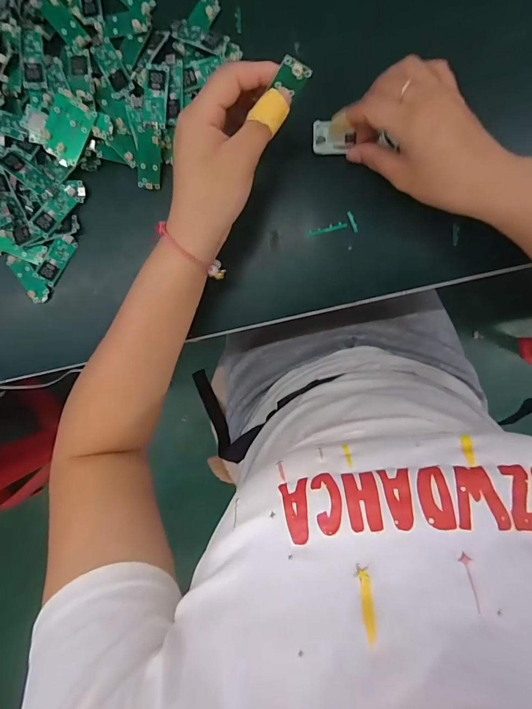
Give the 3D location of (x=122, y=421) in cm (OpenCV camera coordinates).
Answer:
(-11.2, 5.0, 29.1)

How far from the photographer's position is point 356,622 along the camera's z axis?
0.165m

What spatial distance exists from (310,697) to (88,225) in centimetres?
36.4

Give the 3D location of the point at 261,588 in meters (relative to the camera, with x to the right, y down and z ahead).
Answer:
(-0.002, 0.111, 0.185)

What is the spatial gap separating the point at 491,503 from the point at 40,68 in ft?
1.468

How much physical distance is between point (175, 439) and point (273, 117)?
40.05 inches

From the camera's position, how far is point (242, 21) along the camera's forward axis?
0.296m

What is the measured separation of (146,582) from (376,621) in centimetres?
13.7

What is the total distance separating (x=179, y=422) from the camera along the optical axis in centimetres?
113.3

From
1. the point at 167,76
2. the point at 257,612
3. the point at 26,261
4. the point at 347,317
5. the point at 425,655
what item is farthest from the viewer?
the point at 347,317

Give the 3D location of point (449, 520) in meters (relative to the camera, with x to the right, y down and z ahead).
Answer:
(0.088, 0.078, 0.183)

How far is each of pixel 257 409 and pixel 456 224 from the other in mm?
293

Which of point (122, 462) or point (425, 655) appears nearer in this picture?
point (425, 655)

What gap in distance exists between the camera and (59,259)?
33.9 centimetres

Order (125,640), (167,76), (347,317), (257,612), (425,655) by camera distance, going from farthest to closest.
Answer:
(347,317) > (167,76) > (125,640) > (257,612) > (425,655)

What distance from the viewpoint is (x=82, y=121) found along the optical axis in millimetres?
292

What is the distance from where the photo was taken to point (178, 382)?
1139 mm

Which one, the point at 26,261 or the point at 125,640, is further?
the point at 26,261

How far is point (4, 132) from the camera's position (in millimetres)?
298

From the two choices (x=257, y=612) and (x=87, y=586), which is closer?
(x=257, y=612)

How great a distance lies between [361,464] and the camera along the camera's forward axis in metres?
0.212

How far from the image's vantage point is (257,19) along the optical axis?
29.7 cm

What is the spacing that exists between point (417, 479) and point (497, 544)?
0.134ft
